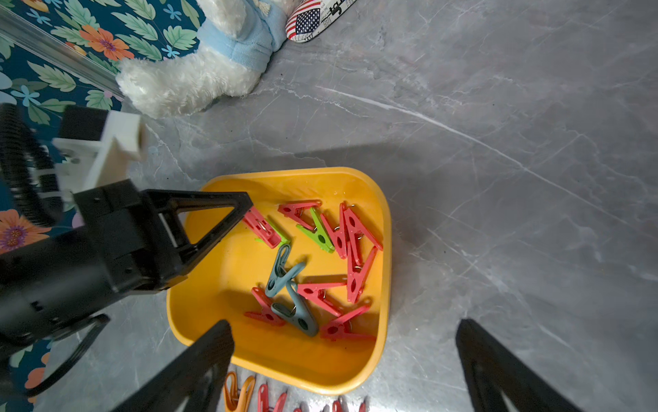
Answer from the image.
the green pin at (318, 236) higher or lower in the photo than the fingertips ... higher
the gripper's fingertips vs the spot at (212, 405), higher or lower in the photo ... higher
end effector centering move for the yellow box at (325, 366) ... 1.2 centimeters to the left, 11.0 centimeters down
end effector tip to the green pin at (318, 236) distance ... 16.5 centimeters
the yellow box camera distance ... 18.9 centimeters
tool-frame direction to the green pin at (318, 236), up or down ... down
